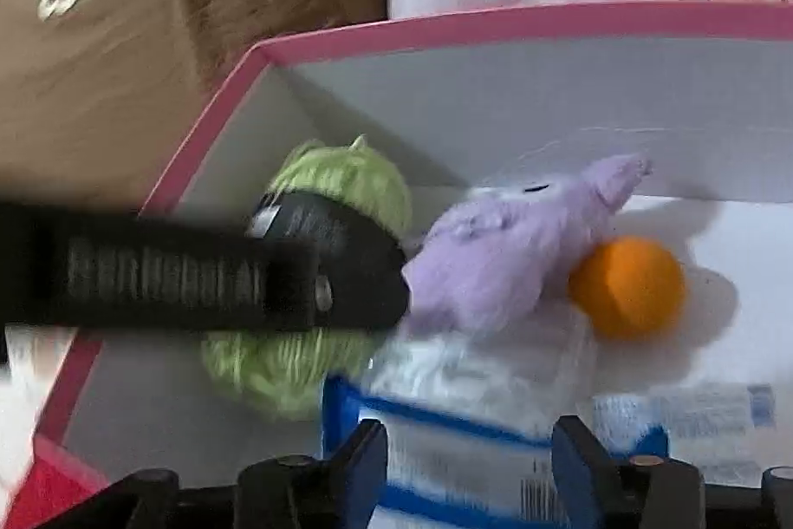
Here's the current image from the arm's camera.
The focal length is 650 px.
Say whether the green yarn ball appears up or down from the orange egg-shaped sponge in the image. -> down
Horizontally, relative to the orange egg-shaped sponge, is the green yarn ball left or right in the picture? -> left
Does the orange egg-shaped sponge measure under 8 centimetres across? -> yes
